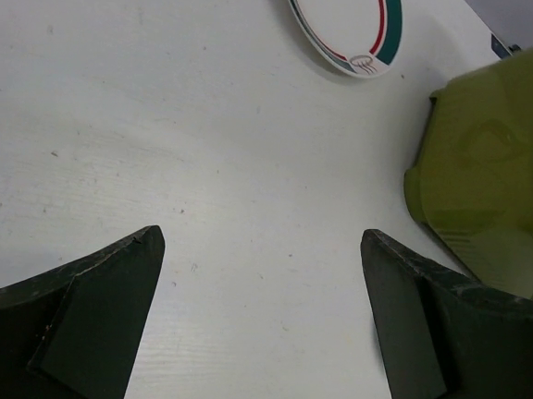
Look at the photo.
The lateral offset of the small plate at x=347, y=11 from the gripper fingertips is 87 millimetres right.
Counting only the direction the gripper points, the small plate at x=347, y=11 is ahead of the jaw tips by 339 millimetres.
